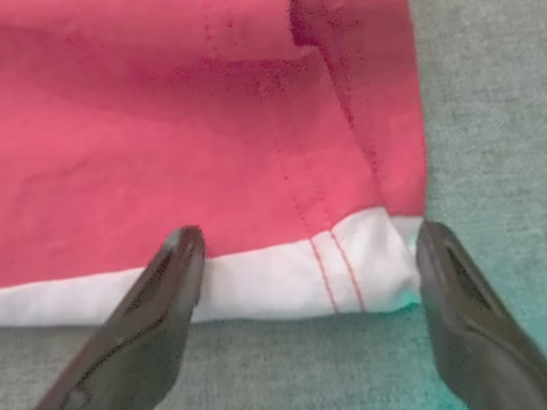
<question>How far back from the lens is the surface at (468, 388)? I need it in m. No need to be exact. Leave out the unit.</question>
<answer>0.08</answer>
<question>How far away does the surface at (300, 51) sit from the point where this was shot? I need it in m. No need to be exact. Leave out the unit.</question>
<answer>0.11</answer>
<question>Estimate depth: the surface at (447, 399). I need it in m. No need to be exact. Leave out the unit.</question>
<answer>0.09</answer>
<question>distance from camera to the surface at (249, 57)? I need it in m. No need to be exact. Leave out the unit.</question>
<answer>0.11</answer>
